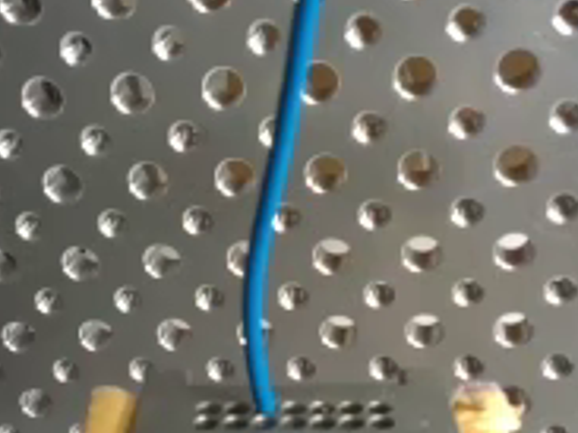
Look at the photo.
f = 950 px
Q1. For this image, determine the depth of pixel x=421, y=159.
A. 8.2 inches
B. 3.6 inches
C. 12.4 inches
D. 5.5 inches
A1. A

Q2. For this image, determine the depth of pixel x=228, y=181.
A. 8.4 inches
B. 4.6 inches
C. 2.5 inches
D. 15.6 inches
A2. A

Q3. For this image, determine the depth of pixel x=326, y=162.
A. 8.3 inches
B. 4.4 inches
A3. A

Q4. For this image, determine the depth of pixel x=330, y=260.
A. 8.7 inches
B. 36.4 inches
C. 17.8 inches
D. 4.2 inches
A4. A

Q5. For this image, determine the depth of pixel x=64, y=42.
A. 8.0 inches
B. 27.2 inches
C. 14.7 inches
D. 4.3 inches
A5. A

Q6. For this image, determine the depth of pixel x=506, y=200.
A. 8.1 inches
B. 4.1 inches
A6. A

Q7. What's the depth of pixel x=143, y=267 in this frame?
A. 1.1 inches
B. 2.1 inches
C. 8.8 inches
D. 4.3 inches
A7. C

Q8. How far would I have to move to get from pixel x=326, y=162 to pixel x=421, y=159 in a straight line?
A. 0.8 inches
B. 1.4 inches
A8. A

